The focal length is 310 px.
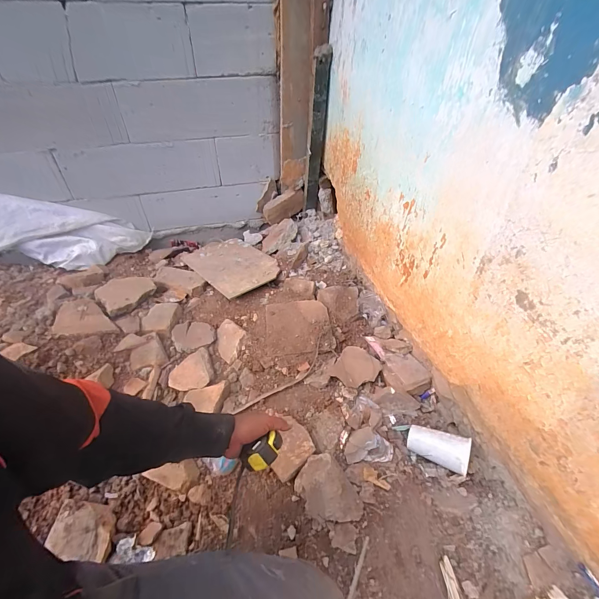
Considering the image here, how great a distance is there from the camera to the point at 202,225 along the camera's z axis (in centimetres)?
159.1

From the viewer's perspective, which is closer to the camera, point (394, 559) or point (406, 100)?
point (394, 559)

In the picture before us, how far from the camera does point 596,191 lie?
437 mm

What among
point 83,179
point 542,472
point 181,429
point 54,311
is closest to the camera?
point 181,429

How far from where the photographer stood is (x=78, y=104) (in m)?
1.166

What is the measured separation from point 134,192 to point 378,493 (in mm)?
1517

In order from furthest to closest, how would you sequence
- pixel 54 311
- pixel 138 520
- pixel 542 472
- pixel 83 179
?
pixel 83 179 → pixel 54 311 → pixel 138 520 → pixel 542 472

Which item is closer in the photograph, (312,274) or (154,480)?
(154,480)

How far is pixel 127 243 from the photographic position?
4.682 feet

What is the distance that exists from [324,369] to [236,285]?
0.445 metres

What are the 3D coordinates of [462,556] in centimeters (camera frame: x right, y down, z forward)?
(31.9, 50.6, 62.3)

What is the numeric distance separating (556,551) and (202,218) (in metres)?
1.639

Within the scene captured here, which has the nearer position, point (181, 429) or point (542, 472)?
point (181, 429)

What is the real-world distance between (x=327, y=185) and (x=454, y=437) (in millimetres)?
1140

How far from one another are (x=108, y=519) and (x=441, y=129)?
1.128 m

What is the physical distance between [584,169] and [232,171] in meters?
1.308

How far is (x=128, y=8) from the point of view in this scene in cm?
103.6

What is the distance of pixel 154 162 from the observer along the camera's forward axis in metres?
1.378

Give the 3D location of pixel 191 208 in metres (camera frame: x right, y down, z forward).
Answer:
(-0.539, -0.459, 1.531)

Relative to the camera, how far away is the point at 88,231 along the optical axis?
137.0 cm

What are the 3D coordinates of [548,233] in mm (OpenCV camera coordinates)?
(401, -108, 507)

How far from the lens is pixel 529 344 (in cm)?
57.9

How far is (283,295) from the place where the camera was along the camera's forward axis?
1110mm
